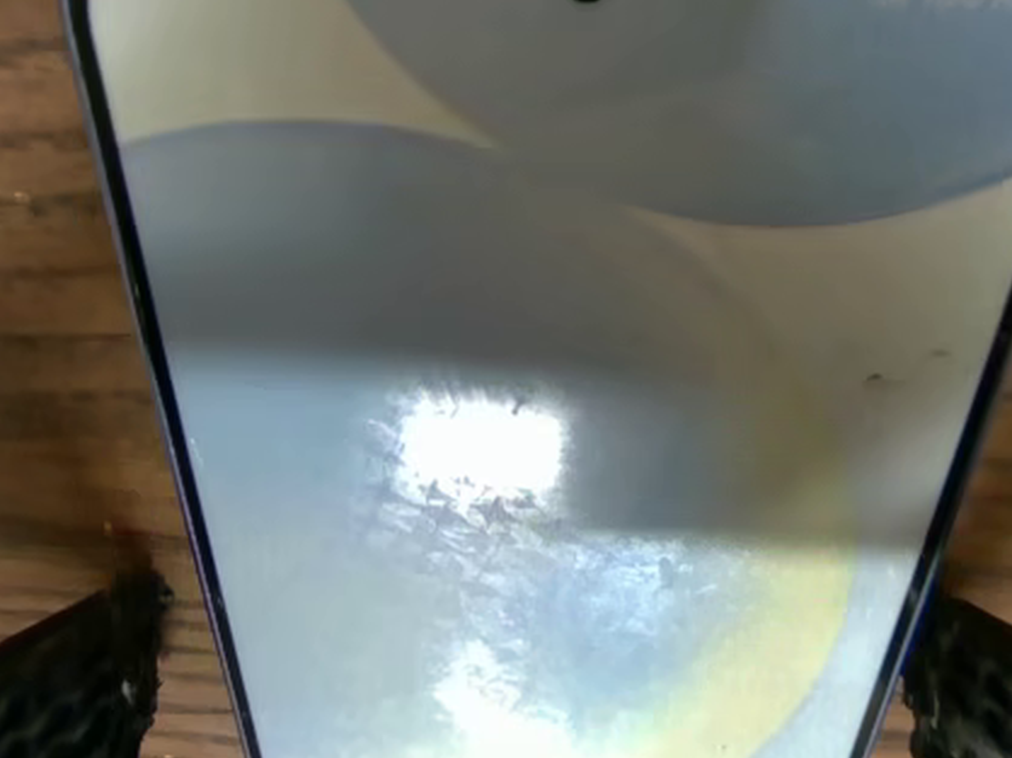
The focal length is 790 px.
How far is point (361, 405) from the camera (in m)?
0.072
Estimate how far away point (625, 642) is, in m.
0.086
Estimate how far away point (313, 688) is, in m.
0.091
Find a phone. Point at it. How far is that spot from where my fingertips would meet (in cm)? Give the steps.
Where the fingertips would meet: pixel (532, 630), depth ≈ 9.5 cm
Phone: pixel (589, 190), depth ≈ 6.2 cm
Forward = object depth - fingertip depth = 6.2 - 9.5 = -3.3 cm
Right of the fingertips ≈ 0.5 cm
Down from the fingertips ≈ -4.6 cm
Total distance = sqrt(forward^2 + right^2 + down^2) = sqrt((-3.3)^2 + 0.5^2 + (-4.6)^2) = 5.7 cm
